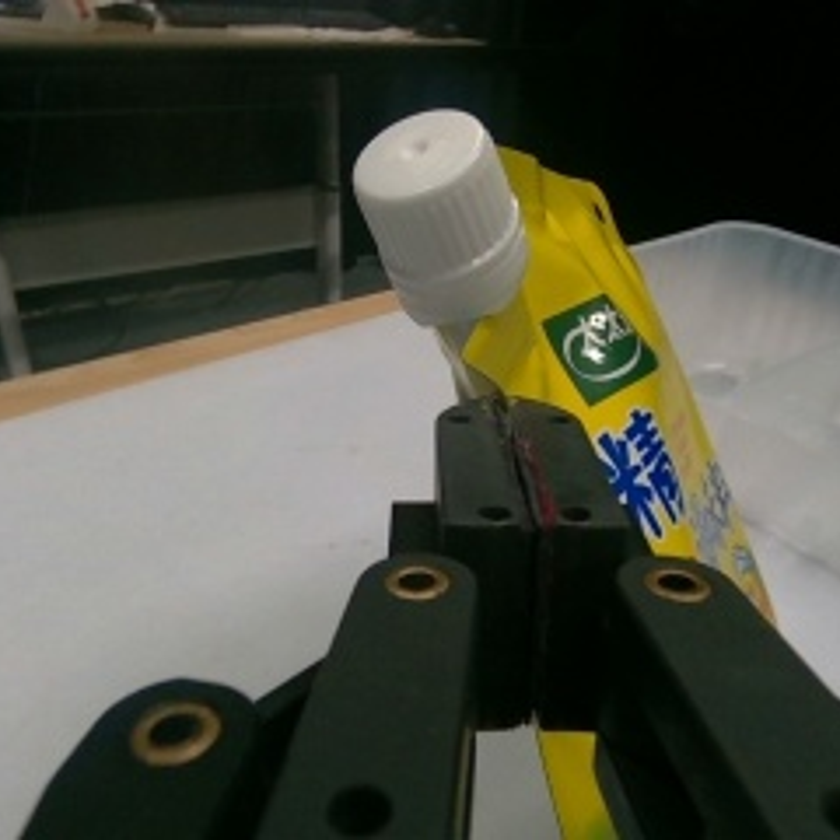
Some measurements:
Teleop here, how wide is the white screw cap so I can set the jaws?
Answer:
Looks like 0.9 inches.
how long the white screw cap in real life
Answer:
Around 1.4 inches long.
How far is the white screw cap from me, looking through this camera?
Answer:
The camera is 4.5 inches from the white screw cap.
